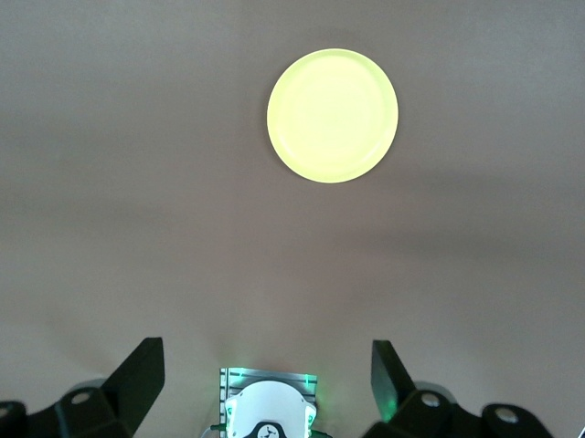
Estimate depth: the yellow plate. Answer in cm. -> 51.4
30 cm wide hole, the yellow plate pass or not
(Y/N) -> Y.
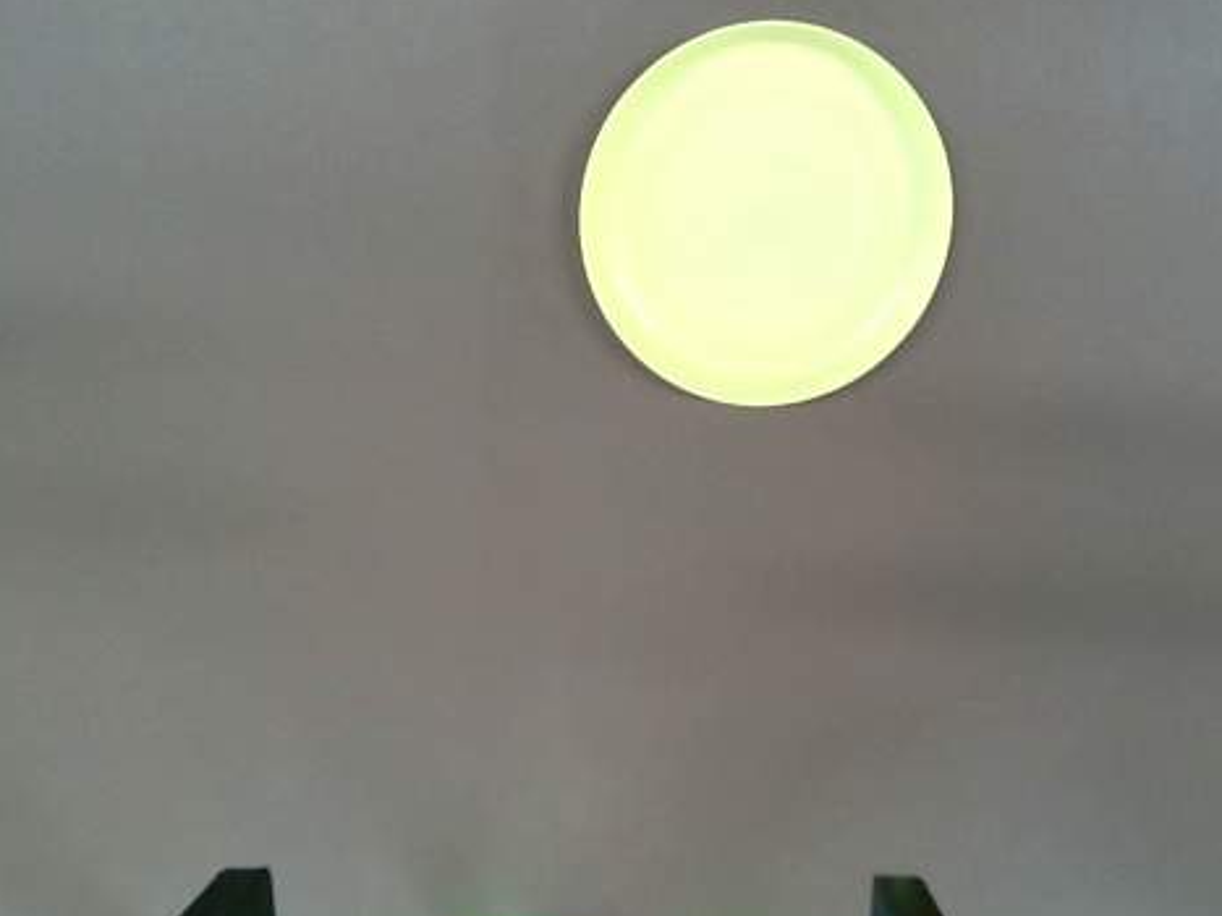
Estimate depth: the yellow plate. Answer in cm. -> 50.8
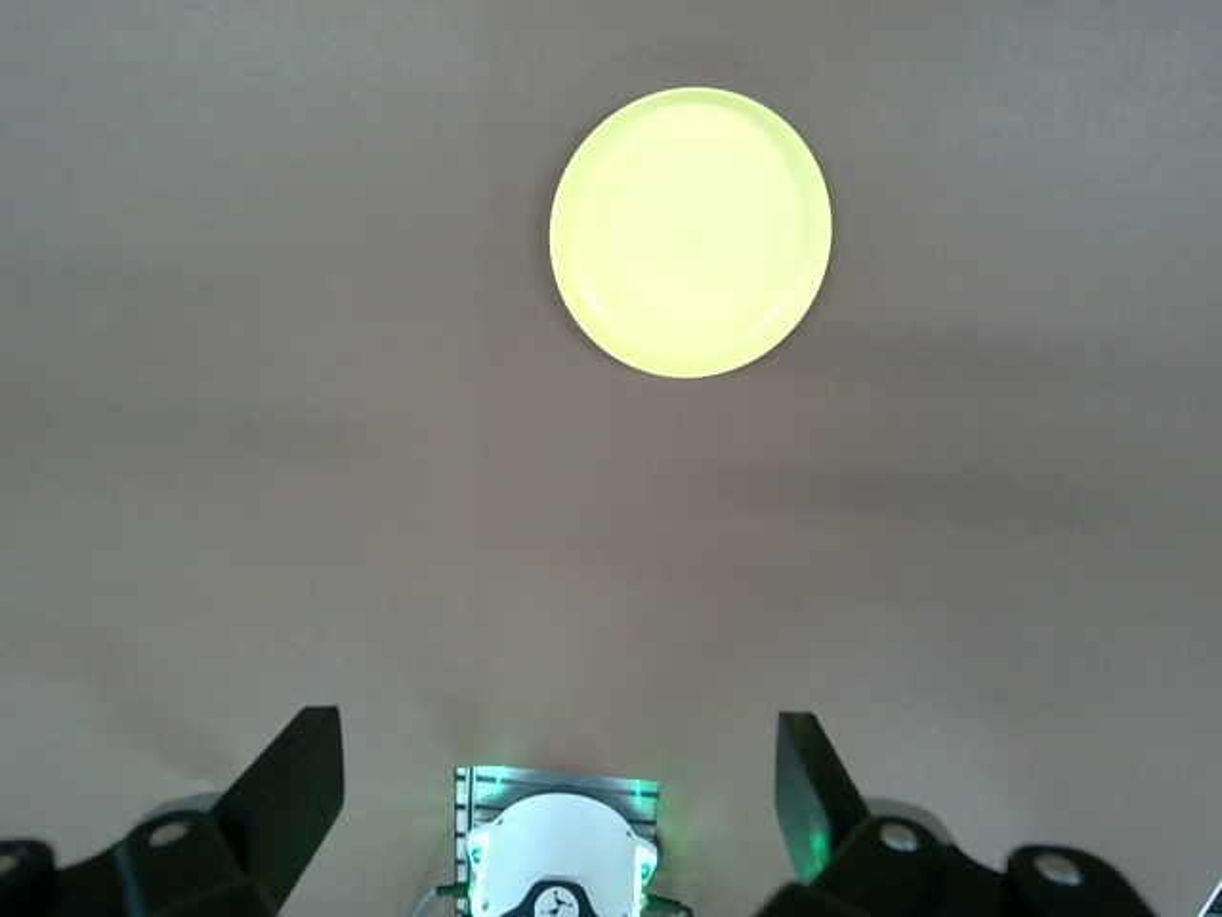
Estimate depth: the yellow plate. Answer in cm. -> 49.1
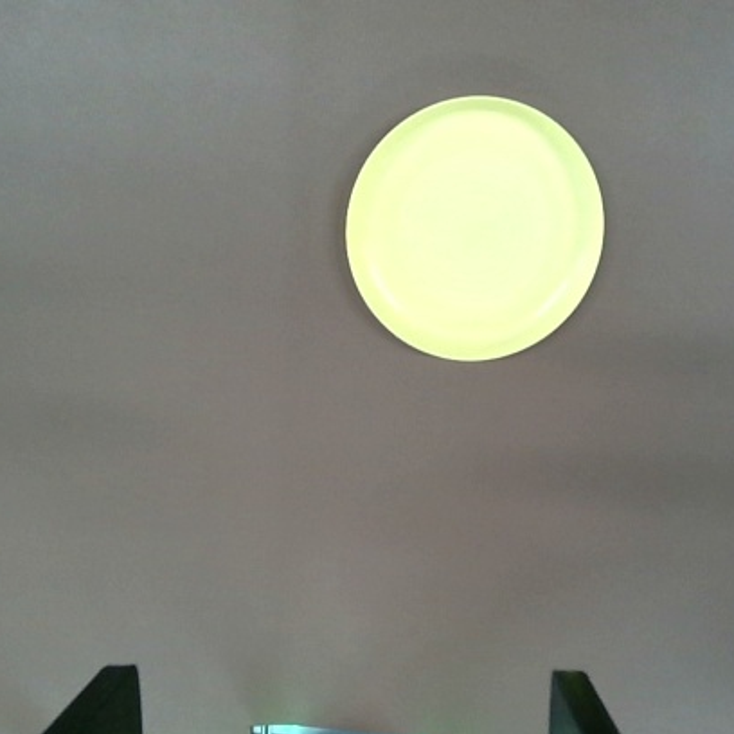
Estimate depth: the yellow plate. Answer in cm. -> 50.5
